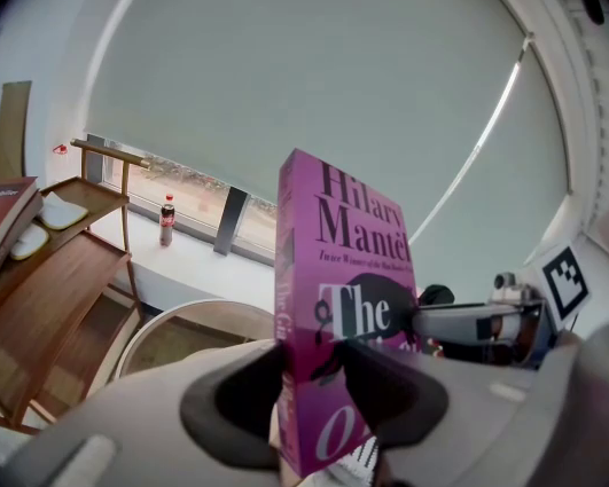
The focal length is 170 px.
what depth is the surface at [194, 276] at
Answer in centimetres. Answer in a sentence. Along the camera's viewing axis, the surface at [194, 276] is 63.7 centimetres out.
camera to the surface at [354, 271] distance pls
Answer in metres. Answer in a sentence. The surface at [354, 271] lies at roughly 0.114 metres from the camera.
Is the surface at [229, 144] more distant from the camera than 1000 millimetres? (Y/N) N
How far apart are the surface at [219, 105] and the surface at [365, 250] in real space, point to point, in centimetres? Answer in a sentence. The surface at [219, 105] and the surface at [365, 250] sit about 67.9 centimetres from each other.
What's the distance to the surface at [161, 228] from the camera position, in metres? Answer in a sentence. From the lens, the surface at [161, 228] is about 0.619 metres away.
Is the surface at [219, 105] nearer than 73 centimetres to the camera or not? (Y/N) Y
